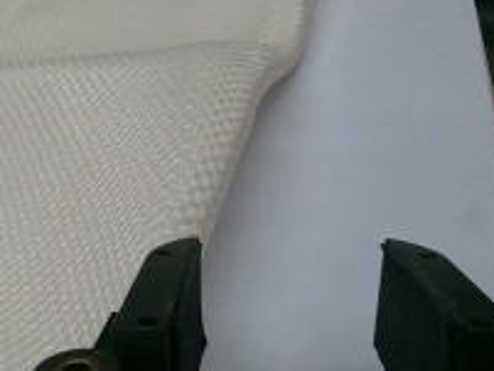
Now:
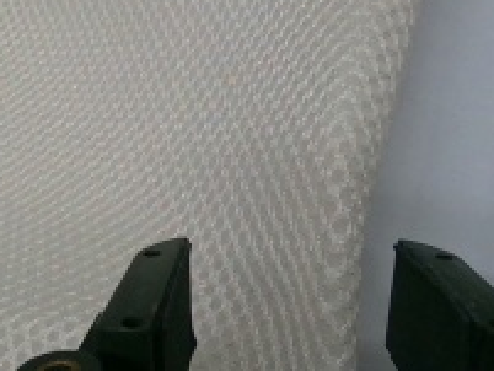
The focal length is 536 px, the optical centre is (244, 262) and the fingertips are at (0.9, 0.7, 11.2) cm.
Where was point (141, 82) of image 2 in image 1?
[19, 220]
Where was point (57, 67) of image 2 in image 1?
out of view
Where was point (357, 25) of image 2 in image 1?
[175, 170]
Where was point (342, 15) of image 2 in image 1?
[167, 163]
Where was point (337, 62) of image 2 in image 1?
[160, 195]
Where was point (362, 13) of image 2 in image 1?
[180, 162]
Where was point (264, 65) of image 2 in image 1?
[111, 201]
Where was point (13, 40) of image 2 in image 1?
out of view
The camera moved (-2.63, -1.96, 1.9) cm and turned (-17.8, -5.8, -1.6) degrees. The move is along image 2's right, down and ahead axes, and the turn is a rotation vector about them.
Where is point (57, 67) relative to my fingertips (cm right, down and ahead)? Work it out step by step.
Same point in image 1: out of view, so can't triangulate
Depth by eye ≈ 18.0 cm
Right of the camera = (x - centre x) · depth / focal length = (57 - 244) · 18.0 / 536 = -6.3 cm
Down from the camera = (y - centre y) · depth / focal length = (67 - 262) · 18.0 / 536 = -6.5 cm
From the fingertips = (right, down, depth) - fingertips = (-6.3, -6.5, 18.0) - (0.9, 0.7, 11.2) = (-7.2, -7.2, 6.8) cm
Would closing now pinch that exact spot? no
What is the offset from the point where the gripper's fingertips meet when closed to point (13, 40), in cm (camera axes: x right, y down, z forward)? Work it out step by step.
Same point in image 1: out of view, so can't triangulate
Depth by eye ≈ 18.7 cm
Right of the camera = (x - centre x) · depth / focal length = (13 - 244) · 18.7 / 536 = -8.1 cm
Down from the camera = (y - centre y) · depth / focal length = (40 - 262) · 18.7 / 536 = -7.7 cm
From the fingertips = (right, down, depth) - fingertips = (-8.1, -7.7, 18.7) - (0.9, 0.7, 11.2) = (-9.0, -8.4, 7.5) cm
Would closing now pinch that exact spot? no
